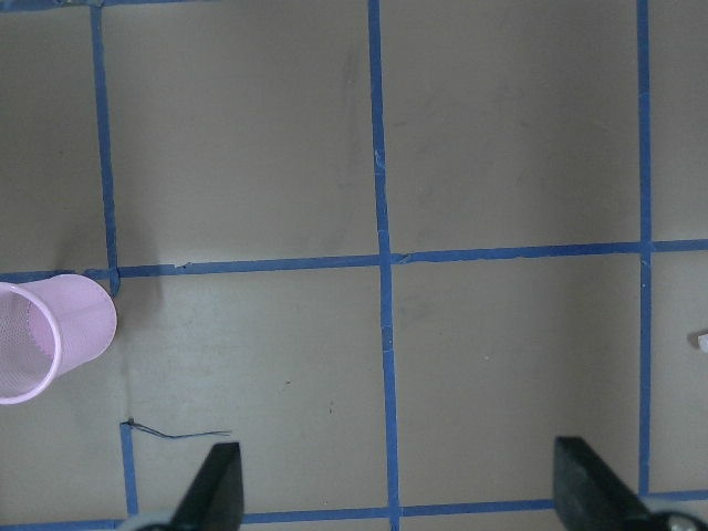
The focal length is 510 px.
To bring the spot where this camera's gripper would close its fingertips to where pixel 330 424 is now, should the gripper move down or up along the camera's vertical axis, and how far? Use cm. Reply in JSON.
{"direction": "down", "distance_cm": 9.1}

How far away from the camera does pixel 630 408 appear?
1.583 feet

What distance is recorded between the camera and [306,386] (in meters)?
0.478

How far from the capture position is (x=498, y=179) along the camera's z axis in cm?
46.4

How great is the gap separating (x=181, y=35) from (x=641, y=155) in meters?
0.423

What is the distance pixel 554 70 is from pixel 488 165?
0.102m

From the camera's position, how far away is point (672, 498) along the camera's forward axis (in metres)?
0.489

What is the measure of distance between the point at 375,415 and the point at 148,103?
349 millimetres

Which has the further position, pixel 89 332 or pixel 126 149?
pixel 126 149

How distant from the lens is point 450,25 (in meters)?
0.453

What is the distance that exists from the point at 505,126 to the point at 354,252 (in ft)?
0.577

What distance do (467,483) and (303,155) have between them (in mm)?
342

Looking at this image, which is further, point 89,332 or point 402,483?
point 402,483

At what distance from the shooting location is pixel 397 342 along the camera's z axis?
47.5cm

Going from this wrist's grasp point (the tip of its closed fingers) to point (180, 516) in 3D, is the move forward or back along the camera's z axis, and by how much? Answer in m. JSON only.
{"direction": "back", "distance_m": 0.050}

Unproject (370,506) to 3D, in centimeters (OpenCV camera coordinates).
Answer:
(1.3, 22.8, 48.8)

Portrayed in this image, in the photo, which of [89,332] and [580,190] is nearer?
[89,332]

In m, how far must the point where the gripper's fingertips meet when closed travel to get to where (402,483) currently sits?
0.360

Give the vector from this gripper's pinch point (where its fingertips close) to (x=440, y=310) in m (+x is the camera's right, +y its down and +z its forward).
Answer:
(0.066, -0.016, 0.313)

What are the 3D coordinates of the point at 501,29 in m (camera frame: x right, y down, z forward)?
(0.128, -0.209, 0.454)

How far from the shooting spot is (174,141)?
0.459 metres

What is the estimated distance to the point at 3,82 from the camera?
1.488ft

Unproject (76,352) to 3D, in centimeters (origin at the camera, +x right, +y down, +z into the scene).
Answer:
(-21.9, 6.8, 40.2)

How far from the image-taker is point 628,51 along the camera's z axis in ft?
1.498

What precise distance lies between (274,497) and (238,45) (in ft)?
1.361
